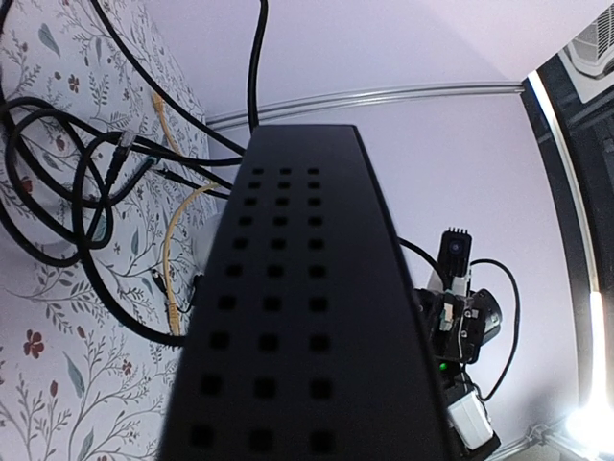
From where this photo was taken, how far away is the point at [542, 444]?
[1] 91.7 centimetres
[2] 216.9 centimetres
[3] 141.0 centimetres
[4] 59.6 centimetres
4
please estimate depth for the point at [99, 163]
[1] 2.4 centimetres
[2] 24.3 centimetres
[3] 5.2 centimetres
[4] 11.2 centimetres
2
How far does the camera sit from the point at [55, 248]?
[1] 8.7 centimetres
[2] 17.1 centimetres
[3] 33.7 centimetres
2
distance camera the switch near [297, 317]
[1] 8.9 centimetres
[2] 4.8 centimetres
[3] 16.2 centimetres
2
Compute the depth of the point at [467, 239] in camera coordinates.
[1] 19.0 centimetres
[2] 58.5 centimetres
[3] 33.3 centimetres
3
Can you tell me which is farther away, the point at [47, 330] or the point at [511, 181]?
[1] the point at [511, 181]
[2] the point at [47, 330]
1
